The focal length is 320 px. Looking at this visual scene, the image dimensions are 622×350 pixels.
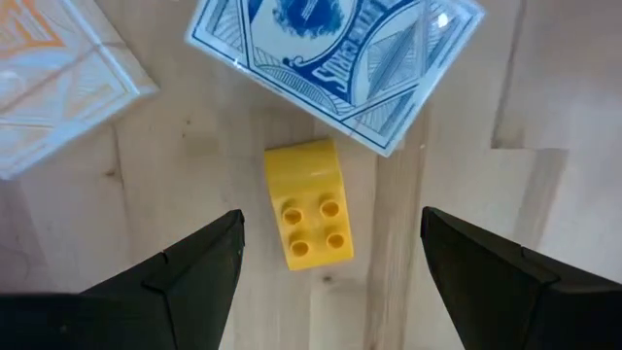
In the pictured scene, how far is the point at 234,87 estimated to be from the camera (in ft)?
0.479

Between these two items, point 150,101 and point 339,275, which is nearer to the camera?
point 150,101

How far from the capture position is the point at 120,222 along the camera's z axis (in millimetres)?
167

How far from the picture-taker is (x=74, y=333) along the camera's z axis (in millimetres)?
38

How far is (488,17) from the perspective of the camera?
0.144 m

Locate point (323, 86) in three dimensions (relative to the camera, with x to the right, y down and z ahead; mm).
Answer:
(6, -36, 130)

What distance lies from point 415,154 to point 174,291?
5.42 inches

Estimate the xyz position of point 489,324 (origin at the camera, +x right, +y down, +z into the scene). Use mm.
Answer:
(42, 35, 73)

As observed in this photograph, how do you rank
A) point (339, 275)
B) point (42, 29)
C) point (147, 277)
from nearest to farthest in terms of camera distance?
point (147, 277) < point (42, 29) < point (339, 275)

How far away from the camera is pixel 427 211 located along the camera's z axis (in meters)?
0.105

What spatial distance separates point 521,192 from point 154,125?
7.90 inches

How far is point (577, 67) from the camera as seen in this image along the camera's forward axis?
0.510 feet

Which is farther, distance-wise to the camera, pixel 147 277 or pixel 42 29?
pixel 42 29

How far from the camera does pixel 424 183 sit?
0.173m

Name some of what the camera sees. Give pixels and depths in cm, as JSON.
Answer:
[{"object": "yellow brick", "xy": [310, 215], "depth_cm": 14.9}, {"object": "blue-patterned card", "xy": [335, 59], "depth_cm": 12.6}, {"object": "orange-and-white card", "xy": [49, 68], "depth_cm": 12.3}]

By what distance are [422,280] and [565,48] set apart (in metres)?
0.146

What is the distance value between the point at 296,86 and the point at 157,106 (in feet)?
0.220

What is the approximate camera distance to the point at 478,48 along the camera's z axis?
149 mm
